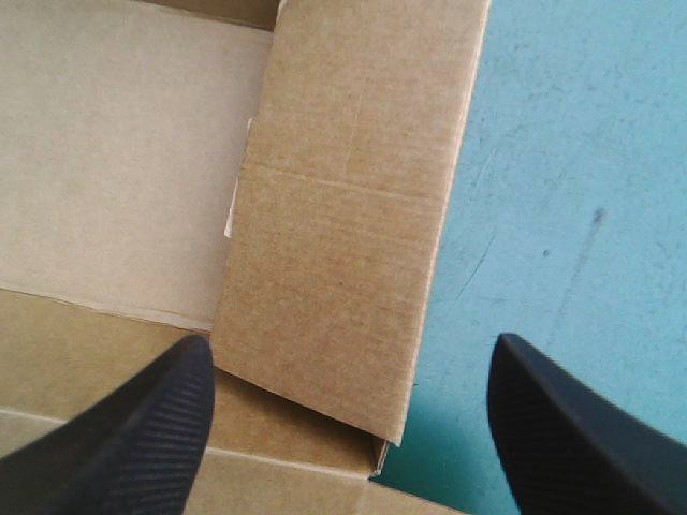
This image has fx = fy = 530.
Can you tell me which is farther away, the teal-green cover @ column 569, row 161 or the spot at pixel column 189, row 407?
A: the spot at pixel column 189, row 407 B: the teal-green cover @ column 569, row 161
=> B
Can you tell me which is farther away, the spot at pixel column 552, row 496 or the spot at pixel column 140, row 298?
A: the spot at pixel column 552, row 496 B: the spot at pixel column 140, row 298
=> B
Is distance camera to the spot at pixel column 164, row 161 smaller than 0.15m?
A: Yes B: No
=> B
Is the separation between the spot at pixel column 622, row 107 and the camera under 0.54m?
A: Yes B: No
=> A
